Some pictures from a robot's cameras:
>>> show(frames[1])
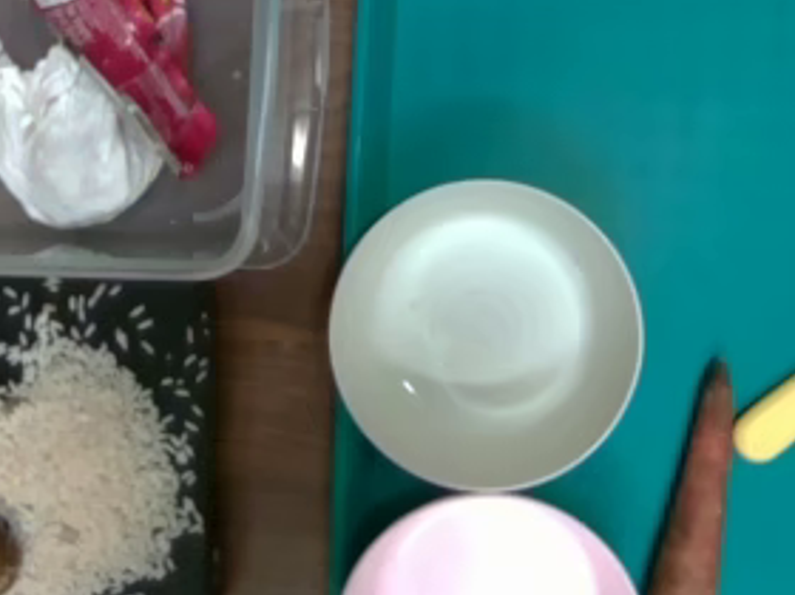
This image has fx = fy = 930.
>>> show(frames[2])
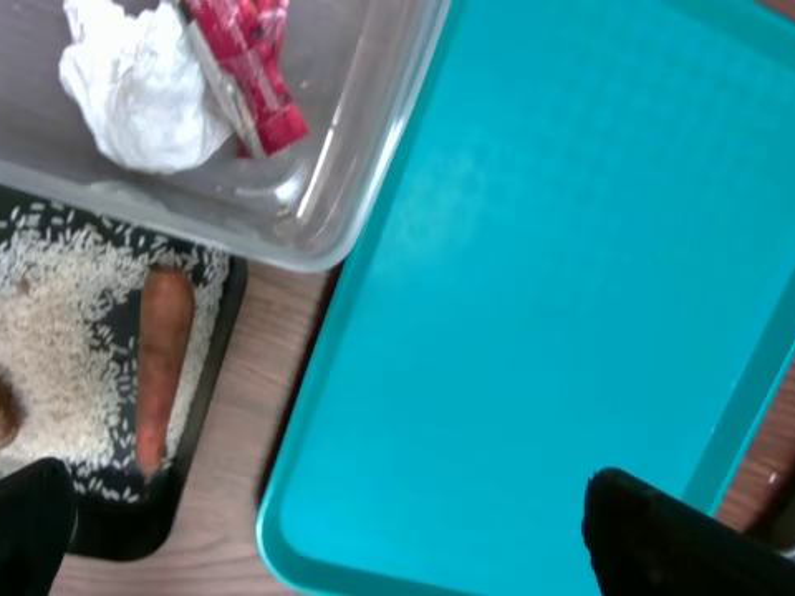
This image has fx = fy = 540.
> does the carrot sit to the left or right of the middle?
left
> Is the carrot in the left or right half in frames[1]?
right
